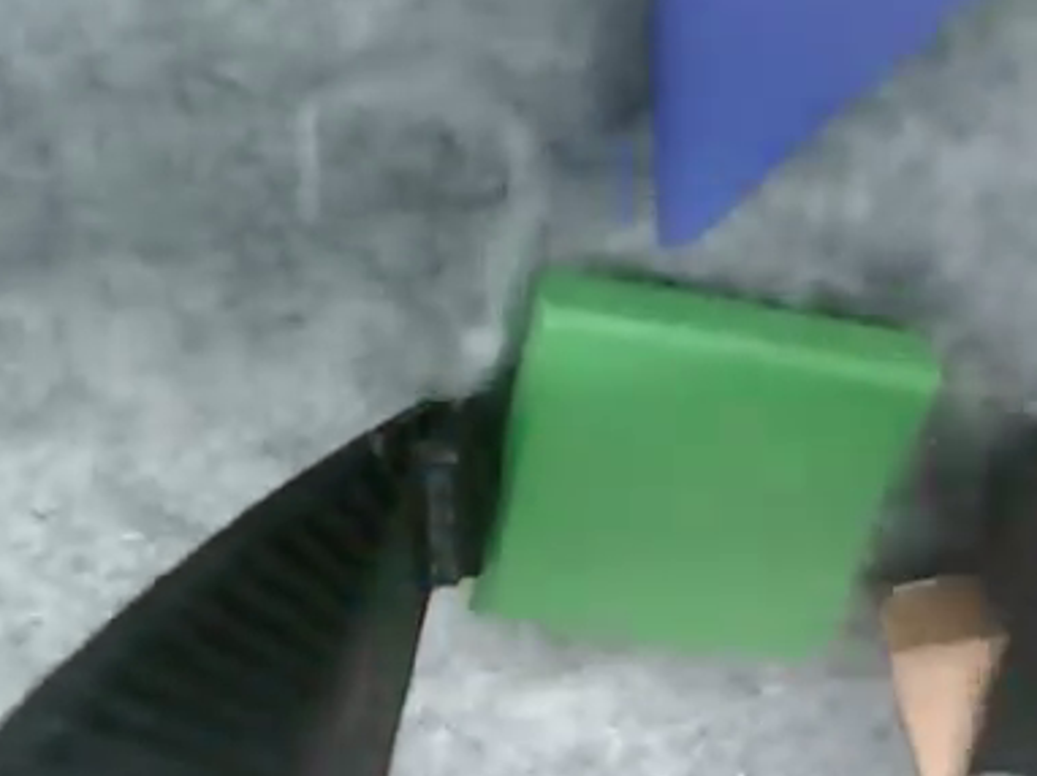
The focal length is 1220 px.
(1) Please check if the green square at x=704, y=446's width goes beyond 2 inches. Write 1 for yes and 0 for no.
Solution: 0
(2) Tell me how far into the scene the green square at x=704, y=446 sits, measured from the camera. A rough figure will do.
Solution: Approximately 11 centimeters.
